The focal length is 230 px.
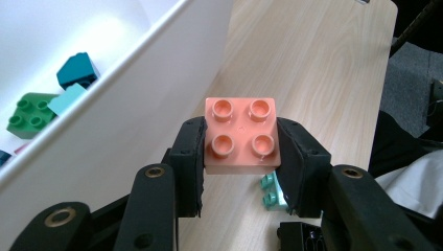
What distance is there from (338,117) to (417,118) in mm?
1159

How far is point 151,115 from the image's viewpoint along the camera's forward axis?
0.134 meters

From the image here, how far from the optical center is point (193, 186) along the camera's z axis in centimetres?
6.9

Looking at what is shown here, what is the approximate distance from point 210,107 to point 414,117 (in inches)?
54.10

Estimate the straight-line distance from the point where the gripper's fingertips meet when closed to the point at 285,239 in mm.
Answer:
108

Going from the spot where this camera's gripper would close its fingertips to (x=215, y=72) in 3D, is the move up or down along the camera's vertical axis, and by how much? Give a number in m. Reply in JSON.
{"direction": "up", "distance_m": 0.065}

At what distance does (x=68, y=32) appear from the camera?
24.8 cm

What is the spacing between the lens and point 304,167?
65 millimetres

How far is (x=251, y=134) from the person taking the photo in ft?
0.291

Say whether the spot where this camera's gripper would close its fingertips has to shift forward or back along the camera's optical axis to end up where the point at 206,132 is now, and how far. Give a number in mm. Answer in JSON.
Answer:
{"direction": "back", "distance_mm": 24}

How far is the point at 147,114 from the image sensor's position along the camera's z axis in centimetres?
12.8

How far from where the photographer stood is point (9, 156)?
6.90 inches

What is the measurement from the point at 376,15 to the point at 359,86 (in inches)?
6.60

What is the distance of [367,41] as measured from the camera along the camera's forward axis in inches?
13.21

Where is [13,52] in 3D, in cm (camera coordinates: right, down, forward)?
(-19.3, -6.8, 20.9)

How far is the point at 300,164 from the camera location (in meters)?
0.067

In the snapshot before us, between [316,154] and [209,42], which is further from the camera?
[209,42]

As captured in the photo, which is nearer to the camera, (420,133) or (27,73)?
(27,73)

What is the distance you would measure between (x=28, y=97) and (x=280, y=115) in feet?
0.822

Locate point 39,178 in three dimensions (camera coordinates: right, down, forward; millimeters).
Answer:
(-59, 17, 72)

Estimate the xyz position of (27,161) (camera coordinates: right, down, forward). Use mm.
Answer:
(-56, 10, 65)

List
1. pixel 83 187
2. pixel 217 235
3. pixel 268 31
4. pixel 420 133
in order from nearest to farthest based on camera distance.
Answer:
pixel 83 187
pixel 217 235
pixel 268 31
pixel 420 133

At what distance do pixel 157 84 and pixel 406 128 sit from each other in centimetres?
130.4

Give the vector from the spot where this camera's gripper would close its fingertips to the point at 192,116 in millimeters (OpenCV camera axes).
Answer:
(-40, -17, 131)

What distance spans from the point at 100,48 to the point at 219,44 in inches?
6.04

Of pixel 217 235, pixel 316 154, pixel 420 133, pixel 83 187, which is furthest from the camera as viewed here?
pixel 420 133

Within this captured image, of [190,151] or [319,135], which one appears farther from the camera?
[319,135]
